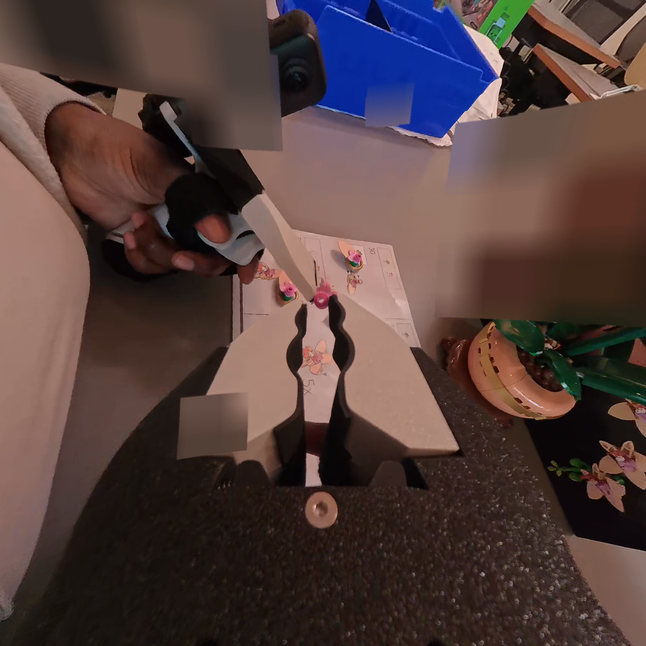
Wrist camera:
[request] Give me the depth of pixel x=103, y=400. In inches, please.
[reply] 6.6 inches
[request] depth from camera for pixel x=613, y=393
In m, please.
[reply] 0.172 metres
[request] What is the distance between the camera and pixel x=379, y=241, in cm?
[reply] 31.5 centimetres
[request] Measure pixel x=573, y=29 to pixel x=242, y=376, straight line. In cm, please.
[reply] 300.3 centimetres
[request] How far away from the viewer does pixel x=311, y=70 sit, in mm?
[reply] 175 millimetres
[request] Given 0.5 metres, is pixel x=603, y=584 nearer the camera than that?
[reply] yes
